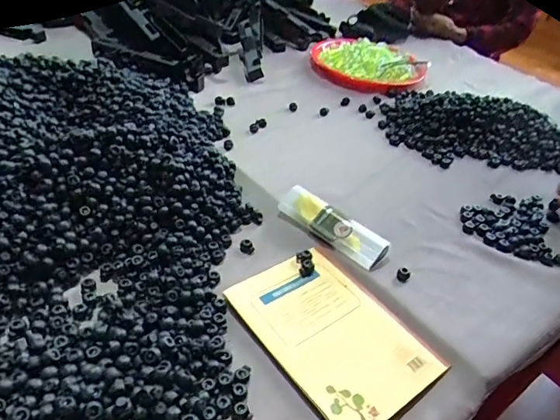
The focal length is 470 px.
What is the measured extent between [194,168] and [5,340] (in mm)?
304

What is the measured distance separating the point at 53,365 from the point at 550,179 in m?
0.745

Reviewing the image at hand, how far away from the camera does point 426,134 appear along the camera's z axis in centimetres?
84.9

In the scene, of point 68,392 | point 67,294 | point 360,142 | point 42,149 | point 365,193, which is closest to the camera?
point 68,392

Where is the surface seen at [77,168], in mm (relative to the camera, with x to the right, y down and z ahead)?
(-246, -50, 572)

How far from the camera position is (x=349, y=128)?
33.89 inches

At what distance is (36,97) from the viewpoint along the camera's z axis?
73.9 cm

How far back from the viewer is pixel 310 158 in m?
0.774

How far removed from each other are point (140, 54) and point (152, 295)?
618mm

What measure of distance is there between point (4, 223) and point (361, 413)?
417 mm

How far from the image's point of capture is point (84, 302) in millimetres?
500

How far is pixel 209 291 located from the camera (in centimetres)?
52.4

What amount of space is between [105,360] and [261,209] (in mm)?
300

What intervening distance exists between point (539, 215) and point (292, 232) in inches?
14.52

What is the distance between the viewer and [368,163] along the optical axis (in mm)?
764

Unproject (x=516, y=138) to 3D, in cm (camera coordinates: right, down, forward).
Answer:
(43.0, -13.0, 85.5)

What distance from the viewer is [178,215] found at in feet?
1.933

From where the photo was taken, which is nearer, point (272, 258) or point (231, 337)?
point (231, 337)

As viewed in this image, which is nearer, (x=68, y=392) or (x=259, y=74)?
(x=68, y=392)

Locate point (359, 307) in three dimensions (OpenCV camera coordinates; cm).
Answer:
(9.0, 11.0, 53.3)

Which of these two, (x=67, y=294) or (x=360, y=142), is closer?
(x=67, y=294)

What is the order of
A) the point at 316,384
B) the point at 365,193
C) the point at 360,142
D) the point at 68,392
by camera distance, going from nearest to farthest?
1. the point at 68,392
2. the point at 316,384
3. the point at 365,193
4. the point at 360,142

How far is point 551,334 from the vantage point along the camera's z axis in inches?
21.31
